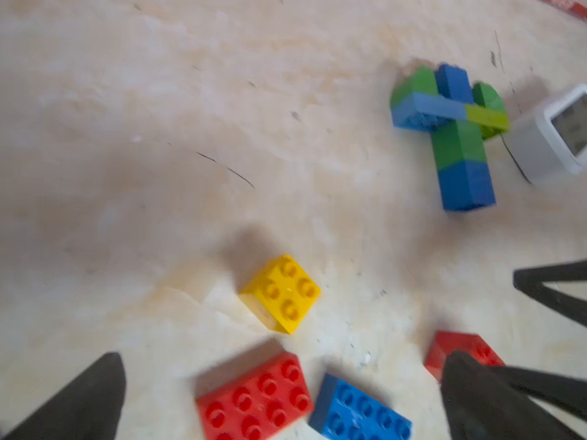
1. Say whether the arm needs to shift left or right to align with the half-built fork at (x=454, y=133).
Right.
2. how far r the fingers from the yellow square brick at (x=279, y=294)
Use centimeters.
9.4 cm.
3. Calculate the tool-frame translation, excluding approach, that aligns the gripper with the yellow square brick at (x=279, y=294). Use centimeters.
Left 0.1 cm, down 5.0 cm.
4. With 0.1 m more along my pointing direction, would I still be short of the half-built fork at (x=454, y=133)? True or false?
True.
